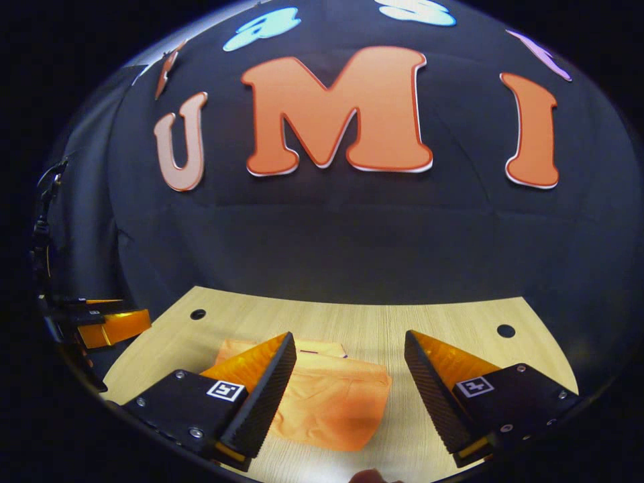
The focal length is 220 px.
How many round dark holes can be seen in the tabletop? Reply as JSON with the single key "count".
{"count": 2}

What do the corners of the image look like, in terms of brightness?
Very dark, almost black

How far from the camera would you say point (338, 155) is? Reply in plain English.
Close to 34.9cm.

Of the shirt located at (333, 399) and the table located at (450, 322), is the latter farther from the camera? (Y/N)
Y

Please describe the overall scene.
A wide-angle view looks past two black and orange gripper fingers toward a light wooden table with a folded piece of orange fabric on it. Behind the table hangs a black backdrop decorated with colourful cut-out letters, including a large orange M.

